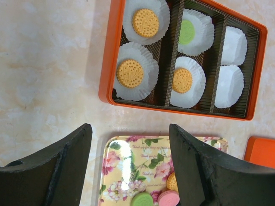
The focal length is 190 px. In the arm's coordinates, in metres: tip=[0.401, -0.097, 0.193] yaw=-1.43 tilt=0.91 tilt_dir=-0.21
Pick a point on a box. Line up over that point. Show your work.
Box: at (106, 64)
Spot straight below the gripper: (86, 111)
Error right in the image ≈ 0.025 m
Error up in the image ≈ 0.074 m
Image right, in the arm's axes = (cos(yaw), sin(yaw)) = (cos(-1.43), sin(-1.43)) = (0.140, -0.990)
Image up, in the arm's axes = (-sin(yaw), cos(yaw)) = (0.990, 0.140)
Move = error right × image right + error up × image up = 0.025 × (0.140, -0.990) + 0.074 × (0.990, 0.140) = (0.077, -0.014) m
Target = tip + move = (0.401, -0.097) + (0.077, -0.014) = (0.478, -0.111) m
Length of the move = √(0.077² + (-0.014)²) = 0.078 m
Lined up before moving (within 0.02 m)? 0.078 ≥ 0.02, so no
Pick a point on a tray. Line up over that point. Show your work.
Tray: at (133, 163)
Spot straight below the gripper: (86, 111)
Error right in the image ≈ 0.085 m
Error up in the image ≈ -0.100 m
Image right, in the arm's axes = (cos(yaw), sin(yaw)) = (cos(-1.43), sin(-1.43)) = (0.140, -0.990)
Image up, in the arm's axes = (-sin(yaw), cos(yaw)) = (0.990, 0.140)
Move = error right × image right + error up × image up = 0.085 × (0.140, -0.990) + (-0.100) × (0.990, 0.140) = (-0.087, -0.098) m
Target = tip + move = (0.401, -0.097) + (-0.087, -0.098) = (0.314, -0.195) m
Length of the move = √((-0.087)² + (-0.098)²) = 0.131 m
Lined up before moving (within 0.02 m)? 0.131 ≥ 0.02, so no
